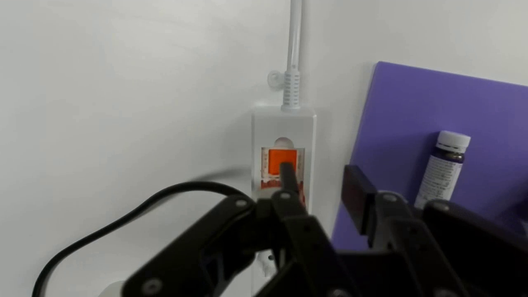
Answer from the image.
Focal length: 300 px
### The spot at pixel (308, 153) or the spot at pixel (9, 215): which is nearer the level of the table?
spot at pixel (9, 215)

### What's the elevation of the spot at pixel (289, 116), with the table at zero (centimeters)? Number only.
4

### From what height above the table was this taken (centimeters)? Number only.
26

